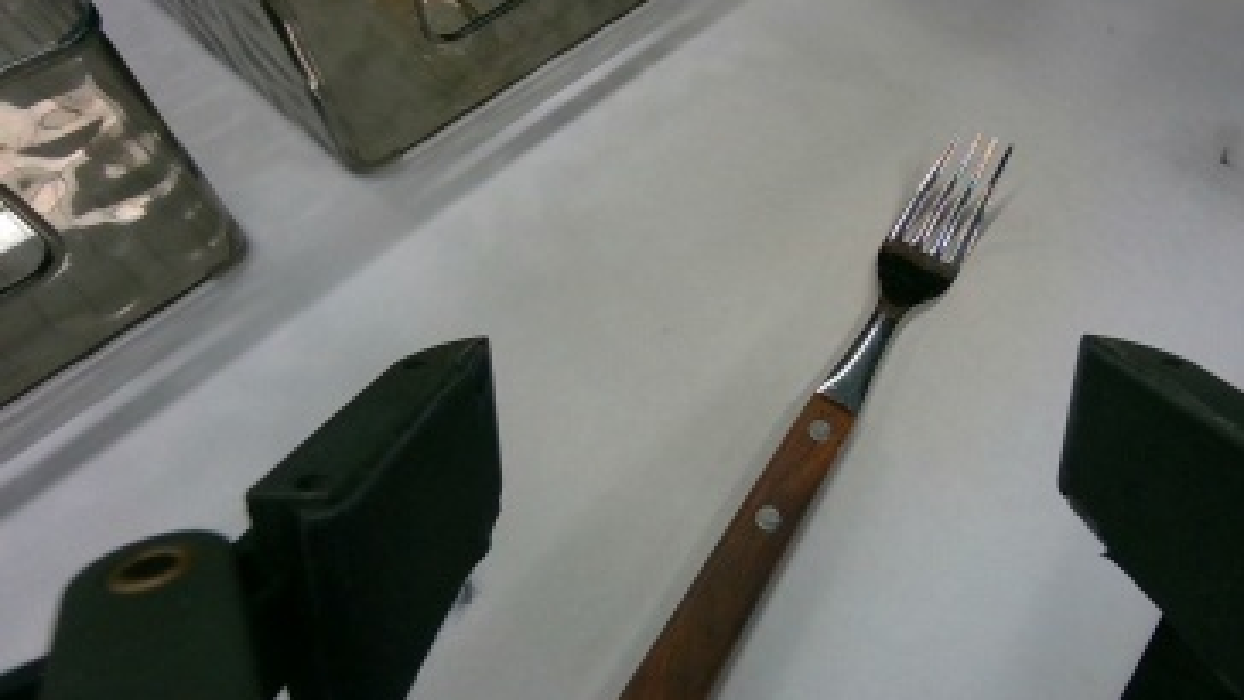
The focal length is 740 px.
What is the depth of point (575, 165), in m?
0.239
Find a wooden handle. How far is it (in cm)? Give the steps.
Pixel: (671, 684)
Opposite edges: (708, 561), (760, 593)
Size in the image = sqrt((760 - 708)^2 + (593 - 561)^2) = 61 px
Actual size ≈ 1.4 cm
Distance from the camera = focal length * actual size / size in the image = 740 * 1.4 / 61 = 17.0 cm
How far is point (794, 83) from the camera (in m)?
0.268
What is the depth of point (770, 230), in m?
0.233
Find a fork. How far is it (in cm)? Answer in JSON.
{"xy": [938, 227], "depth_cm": 23.9}
